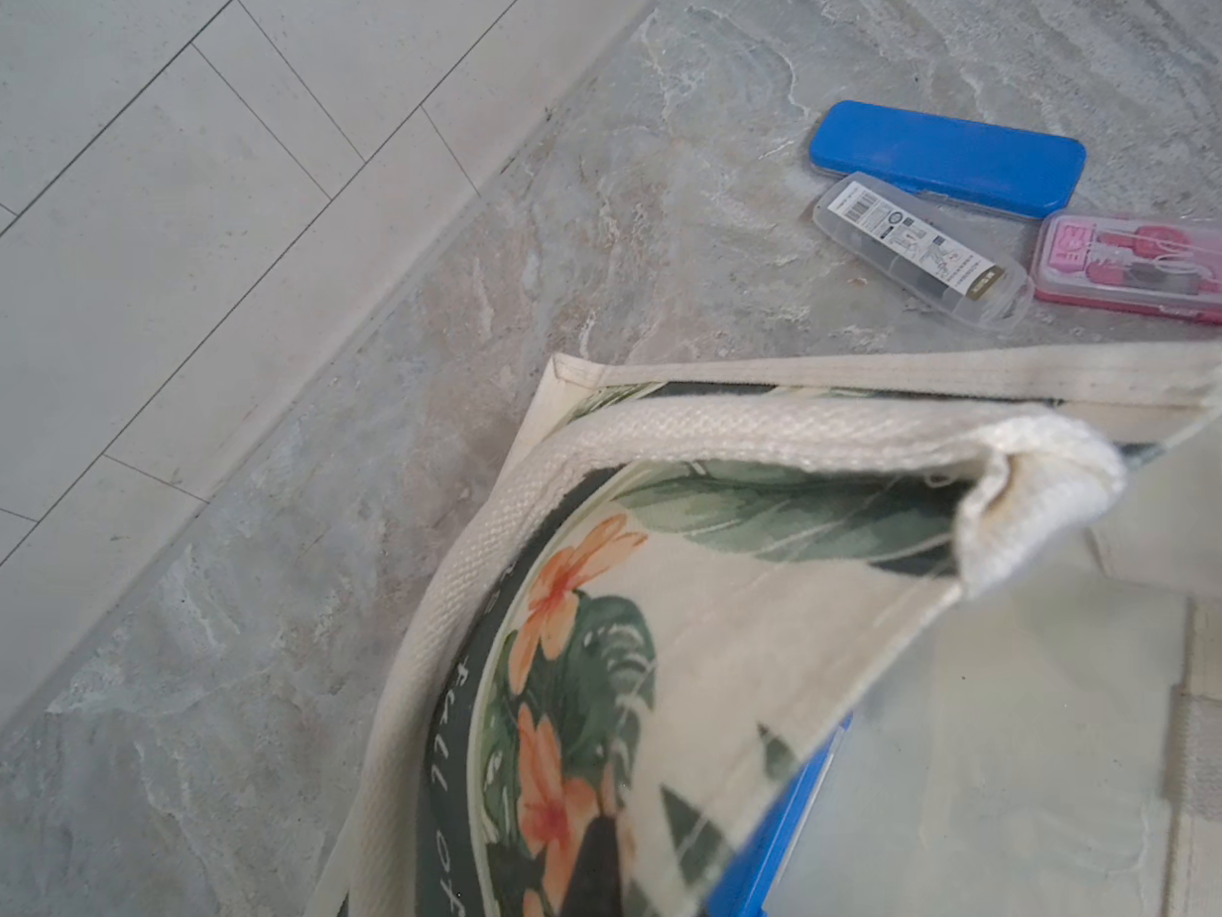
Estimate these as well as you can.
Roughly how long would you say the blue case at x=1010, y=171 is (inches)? It comes to about 6.2 inches.
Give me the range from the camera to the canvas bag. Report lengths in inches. 4.1 inches or so.
